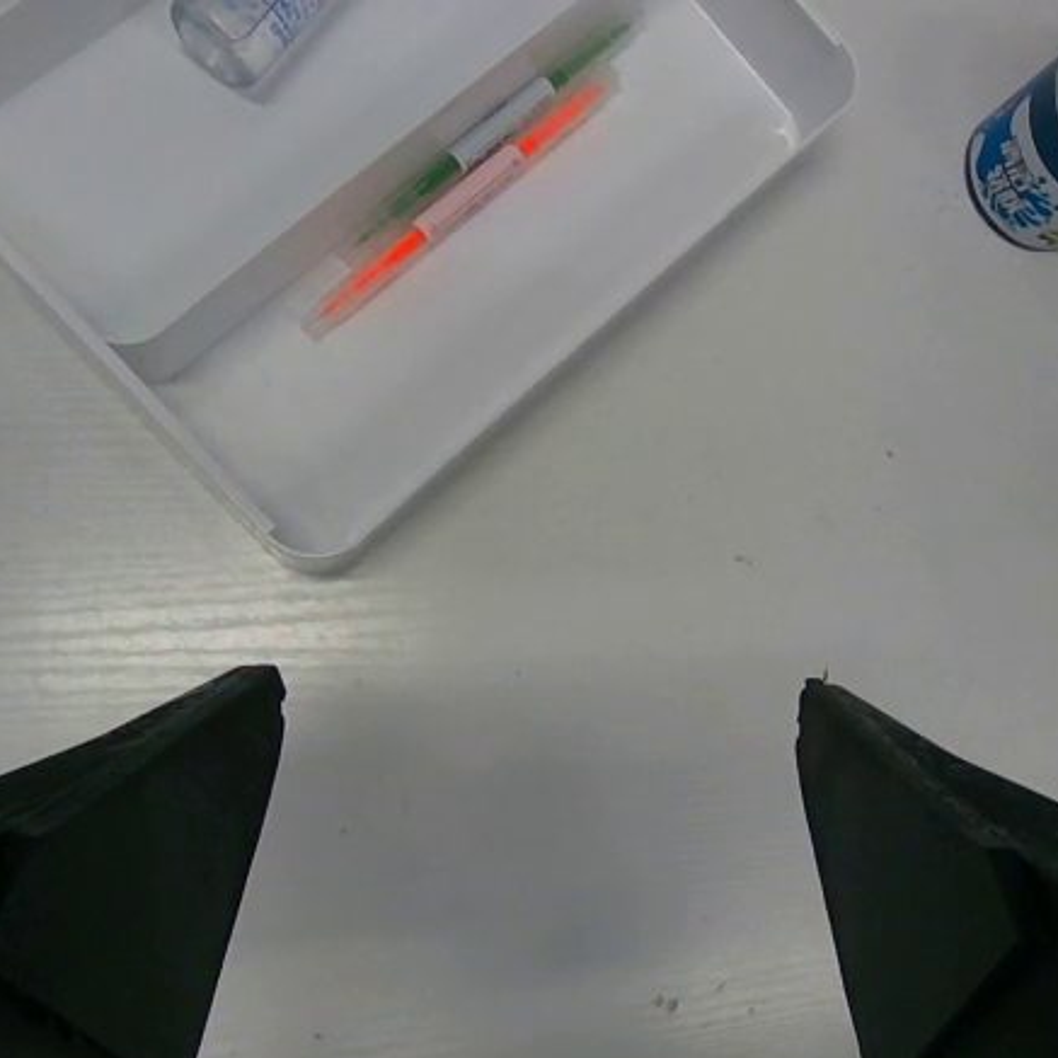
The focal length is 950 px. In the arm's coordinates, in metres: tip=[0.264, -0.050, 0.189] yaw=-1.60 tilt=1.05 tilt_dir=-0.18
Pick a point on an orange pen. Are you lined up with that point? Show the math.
Orange pen: at (432, 223)
Spot straight below the gripper: (420, 715)
Offset right in the picture ~ -0.004 m
Offset up in the picture ~ 0.169 m
Picture right, in the arm's axes = (cos(yaw), sin(yaw)) = (cos(-1.60), sin(-1.60)) = (-0.029, -1.000)
Picture up, in the arm's axes = (-sin(yaw), cos(yaw)) = (1.000, -0.029)
Move = offset right * picture right + offset up * picture up = -0.004 * (-0.029, -1.000) + 0.169 * (1.000, -0.029) = (0.169, -0.001) m
New position = tip + move = (0.264, -0.050) + (0.169, -0.001) = (0.433, -0.051) m
Distance to move = sqrt(0.169**2 + (-0.001)**2) = 0.169 m
Lined up (within 0.02 m)? 0.169 >= 0.02, so no
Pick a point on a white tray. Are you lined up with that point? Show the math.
White tray: at (814, 61)
Spot straight below the gripper: (420, 715)
Offset right in the picture ~ 0.132 m
Offset up in the picture ~ 0.241 m
Picture right, in the arm's axes = (cos(yaw), sin(yaw)) = (cos(-1.60), sin(-1.60)) = (-0.029, -1.000)
Picture up, in the arm's axes = (-sin(yaw), cos(yaw)) = (1.000, -0.029)
Move = offset right * picture right + offset up * picture up = 0.132 * (-0.029, -1.000) + 0.241 * (1.000, -0.029) = (0.237, -0.139) m
New position = tip + move = (0.264, -0.050) + (0.237, -0.139) = (0.501, -0.189) m
Distance to move = sqrt(0.237**2 + (-0.139)**2) = 0.275 m
Lined up (within 0.02 m)? 0.275 >= 0.02, so no
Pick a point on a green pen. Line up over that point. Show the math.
Green pen: at (524, 110)
Spot straight below the gripper: (420, 715)
Offset right in the picture ~ 0.027 m
Offset up in the picture ~ 0.216 m
Picture right, in the arm's axes = (cos(yaw), sin(yaw)) = (cos(-1.60), sin(-1.60)) = (-0.029, -1.000)
Picture up, in the arm's axes = (-sin(yaw), cos(yaw)) = (1.000, -0.029)
Move = offset right * picture right + offset up * picture up = 0.027 * (-0.029, -1.000) + 0.216 * (1.000, -0.029) = (0.215, -0.033) m
New position = tip + move = (0.264, -0.050) + (0.215, -0.033) = (0.479, -0.083) m
Distance to move = sqrt(0.215**2 + (-0.033)**2) = 0.218 m
Lined up to begin with (within 0.02 m)? 0.218 >= 0.02, so no
